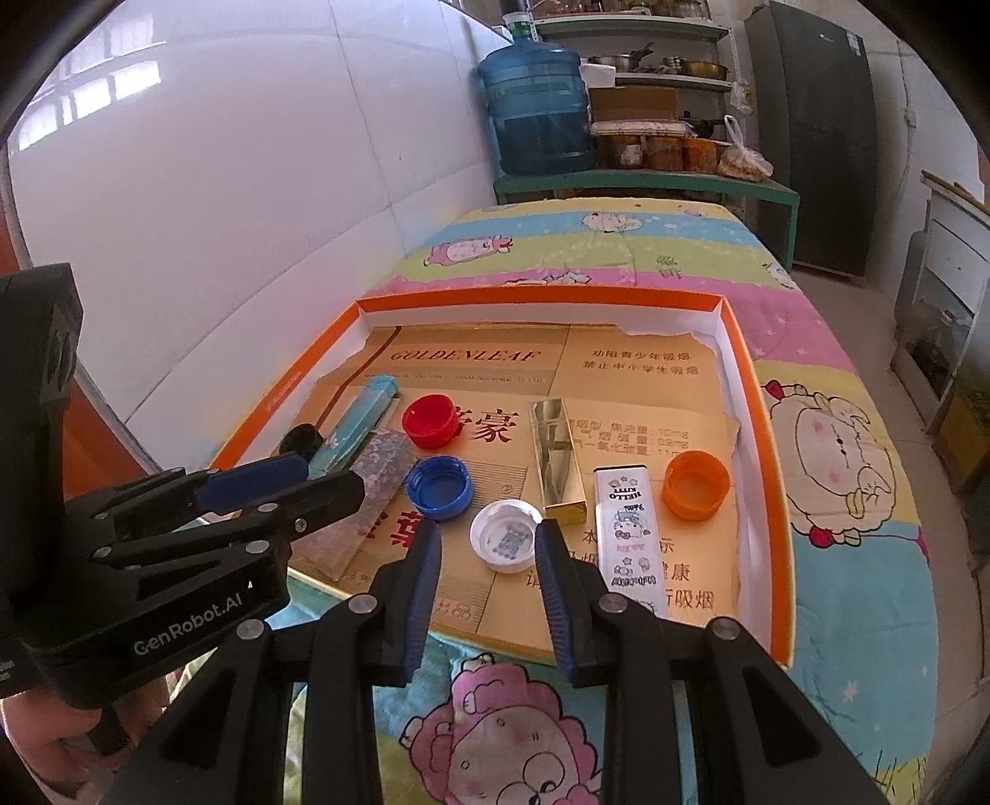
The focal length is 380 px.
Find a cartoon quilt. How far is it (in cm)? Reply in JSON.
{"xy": [607, 248], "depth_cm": 37.7}
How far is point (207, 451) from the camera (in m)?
0.261
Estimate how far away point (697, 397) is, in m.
0.192
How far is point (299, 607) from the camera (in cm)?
15.0
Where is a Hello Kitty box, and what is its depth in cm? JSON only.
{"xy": [627, 531], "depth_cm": 13.9}
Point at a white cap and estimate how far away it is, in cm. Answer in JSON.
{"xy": [506, 534], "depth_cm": 15.7}
